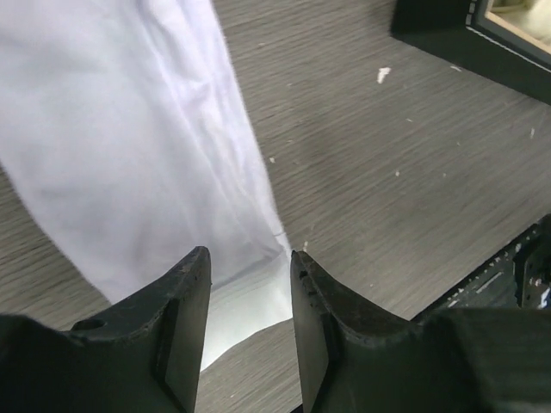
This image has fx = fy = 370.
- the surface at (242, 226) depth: 6.5 inches
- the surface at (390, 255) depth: 10.3 inches
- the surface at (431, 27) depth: 7.3 inches
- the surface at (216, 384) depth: 8.2 inches
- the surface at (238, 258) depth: 6.6 inches
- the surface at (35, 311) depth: 5.7 inches
